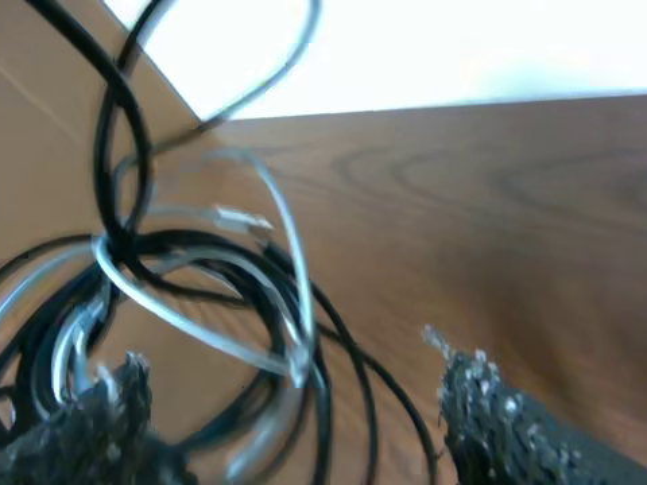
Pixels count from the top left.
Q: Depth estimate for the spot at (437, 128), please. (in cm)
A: Roughly 48.1 cm
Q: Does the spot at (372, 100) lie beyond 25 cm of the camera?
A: Yes
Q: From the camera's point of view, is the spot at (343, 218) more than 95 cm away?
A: No
